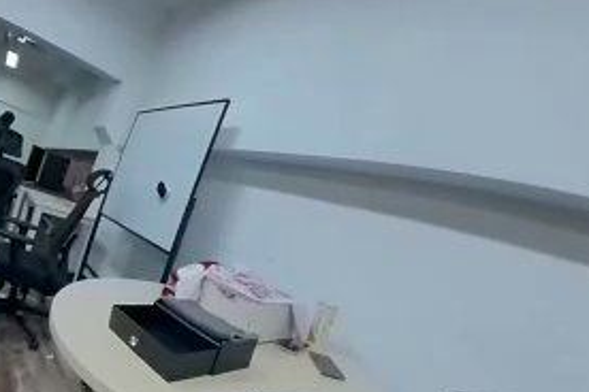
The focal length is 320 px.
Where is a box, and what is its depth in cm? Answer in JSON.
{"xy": [171, 335], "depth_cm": 74.2}
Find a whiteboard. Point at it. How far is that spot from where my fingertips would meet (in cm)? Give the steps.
Where the fingertips would meet: pixel (269, 378), depth ≈ 11.0 cm
Whiteboard: pixel (167, 148), depth ≈ 195.4 cm
Forward = object depth − fingertip depth = 195.4 − 11.0 = 184.4 cm
Right of the fingertips ≈ -51.3 cm
Down from the fingertips ≈ -57.4 cm
Distance = √(forward² + right² + down²) = √(184.4² + (-51.3)² + (-57.4)²) = 199.8 cm
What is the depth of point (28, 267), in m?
1.617
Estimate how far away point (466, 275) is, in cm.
94.7
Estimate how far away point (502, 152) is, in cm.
84.5
